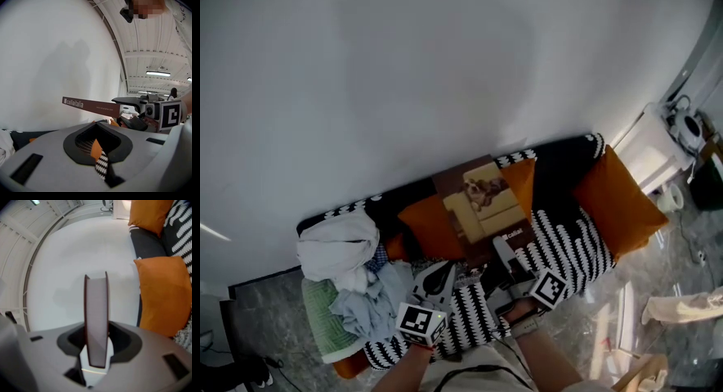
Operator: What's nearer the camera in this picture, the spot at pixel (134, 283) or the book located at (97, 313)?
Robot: the book located at (97, 313)
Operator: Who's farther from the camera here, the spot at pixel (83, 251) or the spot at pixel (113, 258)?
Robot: the spot at pixel (83, 251)
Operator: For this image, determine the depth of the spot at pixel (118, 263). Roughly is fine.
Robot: about 18 inches
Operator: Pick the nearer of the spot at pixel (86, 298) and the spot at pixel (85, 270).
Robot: the spot at pixel (86, 298)
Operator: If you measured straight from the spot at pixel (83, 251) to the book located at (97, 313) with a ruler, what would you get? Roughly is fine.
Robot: about 28 inches
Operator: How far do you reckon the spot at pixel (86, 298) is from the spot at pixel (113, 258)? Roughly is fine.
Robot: about 22 inches
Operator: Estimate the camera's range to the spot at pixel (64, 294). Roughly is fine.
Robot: about 22 inches
